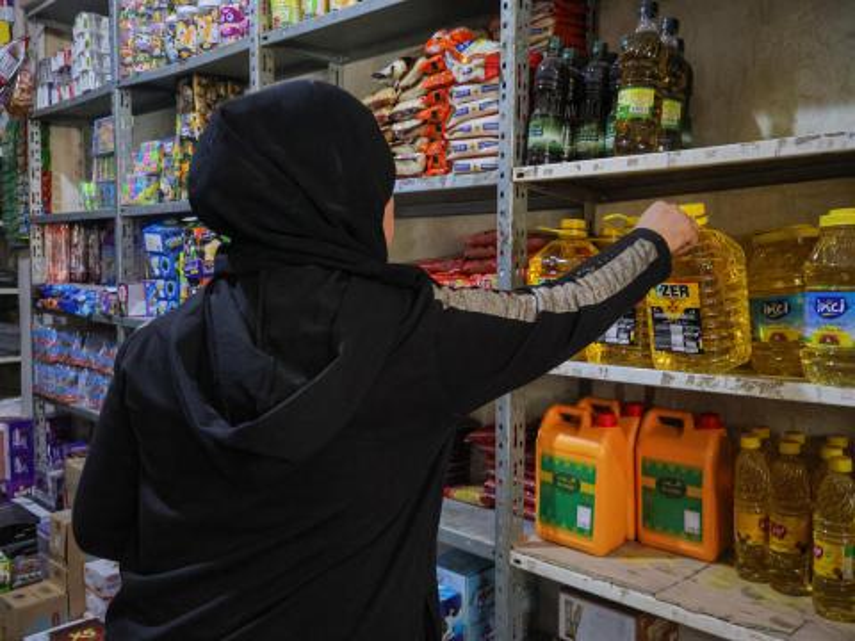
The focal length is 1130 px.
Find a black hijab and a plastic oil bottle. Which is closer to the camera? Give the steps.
Black hijab: pixel (298, 182), depth ≈ 164.2 cm
Plastic oil bottle: pixel (702, 307), depth ≈ 210.4 cm
Compare the depths: 164.2 < 210.4
Closer to the camera: black hijab
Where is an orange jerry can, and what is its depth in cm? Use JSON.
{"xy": [683, 485], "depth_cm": 219.4}
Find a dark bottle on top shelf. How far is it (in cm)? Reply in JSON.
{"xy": [672, 88], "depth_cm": 218.7}
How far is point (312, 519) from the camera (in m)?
1.669
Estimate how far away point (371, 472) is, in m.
1.688
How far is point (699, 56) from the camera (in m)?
2.405
